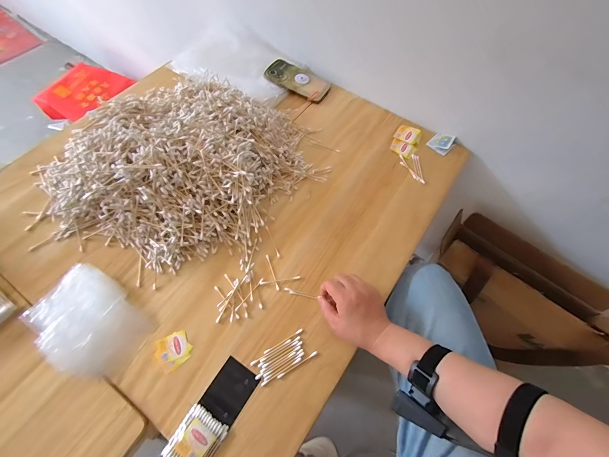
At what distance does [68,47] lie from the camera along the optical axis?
60.56 inches

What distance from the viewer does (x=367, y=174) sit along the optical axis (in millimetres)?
650

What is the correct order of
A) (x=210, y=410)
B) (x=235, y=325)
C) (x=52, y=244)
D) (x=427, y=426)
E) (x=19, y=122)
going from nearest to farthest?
(x=427, y=426) → (x=210, y=410) → (x=235, y=325) → (x=52, y=244) → (x=19, y=122)

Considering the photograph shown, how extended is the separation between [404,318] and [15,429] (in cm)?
59.7

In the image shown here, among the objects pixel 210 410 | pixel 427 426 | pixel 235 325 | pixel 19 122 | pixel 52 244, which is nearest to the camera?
pixel 427 426

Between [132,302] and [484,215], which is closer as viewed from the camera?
[132,302]

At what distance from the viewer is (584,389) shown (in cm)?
90.6

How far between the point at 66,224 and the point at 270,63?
0.580 metres

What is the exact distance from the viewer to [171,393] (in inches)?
17.58

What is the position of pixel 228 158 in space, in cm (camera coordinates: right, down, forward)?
(-13.8, -12.7, 55.2)

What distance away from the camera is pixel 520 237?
2.373 feet

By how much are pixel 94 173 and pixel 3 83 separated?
5.095 feet

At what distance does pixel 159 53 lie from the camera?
1.172 m

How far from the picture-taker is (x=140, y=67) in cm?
130.5

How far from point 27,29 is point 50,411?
2079mm

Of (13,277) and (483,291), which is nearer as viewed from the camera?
(13,277)

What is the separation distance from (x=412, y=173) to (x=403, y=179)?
1.00 inches

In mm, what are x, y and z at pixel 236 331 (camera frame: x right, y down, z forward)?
(-110, 168, 490)

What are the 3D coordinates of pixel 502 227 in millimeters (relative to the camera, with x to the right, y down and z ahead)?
(484, -3, 739)

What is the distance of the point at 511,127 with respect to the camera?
0.659 meters

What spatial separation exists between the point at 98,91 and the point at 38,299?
1.116 meters

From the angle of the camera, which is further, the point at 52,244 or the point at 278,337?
the point at 52,244

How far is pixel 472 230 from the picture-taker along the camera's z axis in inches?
31.40
